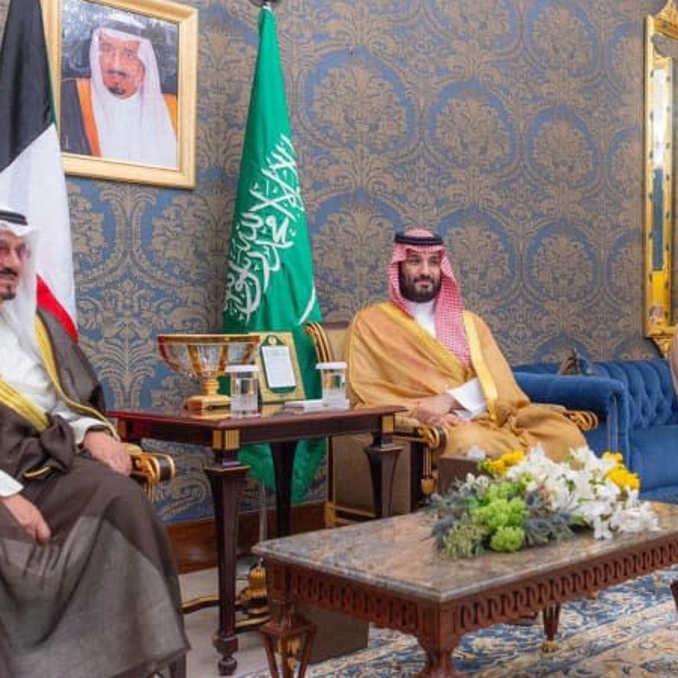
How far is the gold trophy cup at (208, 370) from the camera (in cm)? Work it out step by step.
Edges: (157, 341), (260, 341)
Real span ≈ 37.9 cm
Span in the image = 260 − 157 = 103 px
Focal length ≈ 960 px
Depth = focal length × real span ÷ span in the image = 960 × 37.9 ÷ 103 = 353.2 cm
